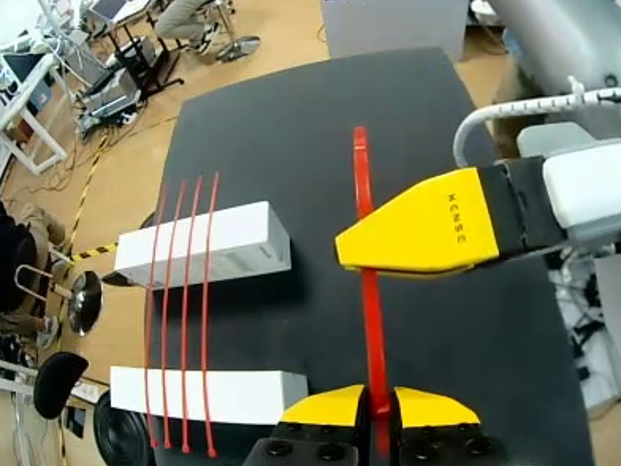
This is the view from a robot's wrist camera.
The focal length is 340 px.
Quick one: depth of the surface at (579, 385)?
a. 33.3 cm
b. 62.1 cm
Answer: a
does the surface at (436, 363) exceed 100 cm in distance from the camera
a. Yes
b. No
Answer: b
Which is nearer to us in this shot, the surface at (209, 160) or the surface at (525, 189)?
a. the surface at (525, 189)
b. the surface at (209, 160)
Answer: a
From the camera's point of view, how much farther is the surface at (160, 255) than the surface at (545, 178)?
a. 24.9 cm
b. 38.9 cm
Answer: b
